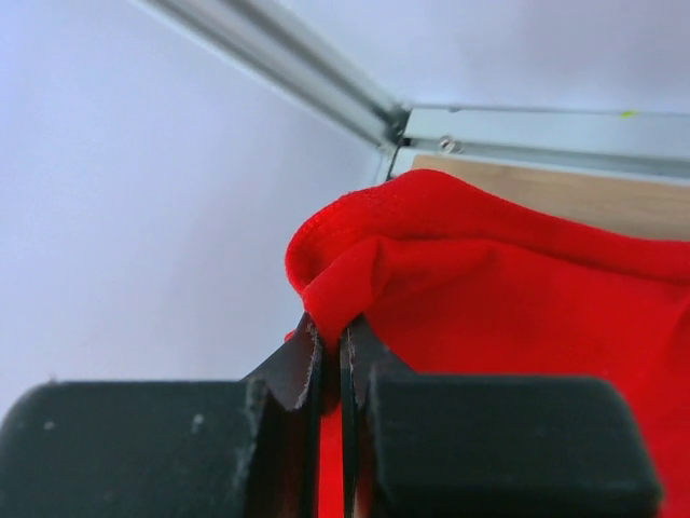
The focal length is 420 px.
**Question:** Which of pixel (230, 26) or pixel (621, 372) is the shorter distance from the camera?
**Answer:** The nearer one is pixel (621, 372).

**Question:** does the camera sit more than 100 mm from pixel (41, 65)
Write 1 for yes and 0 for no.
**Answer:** 1

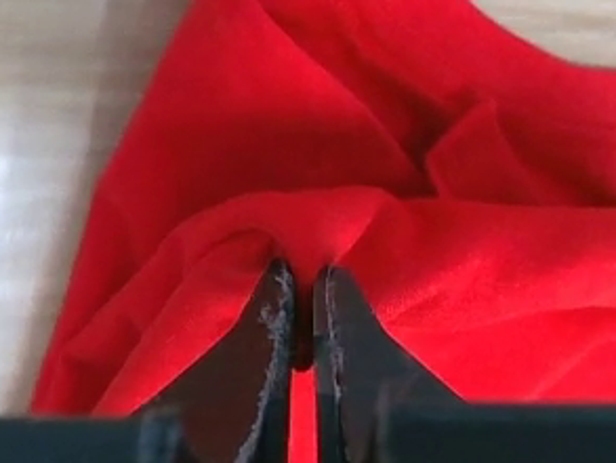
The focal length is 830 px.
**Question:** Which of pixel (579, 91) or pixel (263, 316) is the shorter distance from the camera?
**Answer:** The nearer one is pixel (263, 316).

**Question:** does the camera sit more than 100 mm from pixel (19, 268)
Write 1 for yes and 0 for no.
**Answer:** 1

